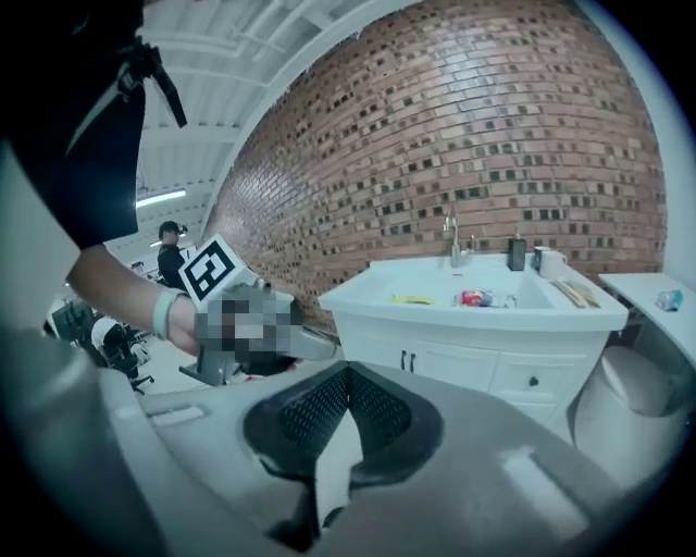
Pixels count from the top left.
What's the depth of the surface at (351, 203) in this frame? Roughly is fine.
Answer:
Seen from the camera, the surface at (351, 203) lies at a depth of 96 cm.
Point to any doors.
Answer:
(448, 369)
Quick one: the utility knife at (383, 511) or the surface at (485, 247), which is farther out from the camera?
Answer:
I can't spot any utility knife.
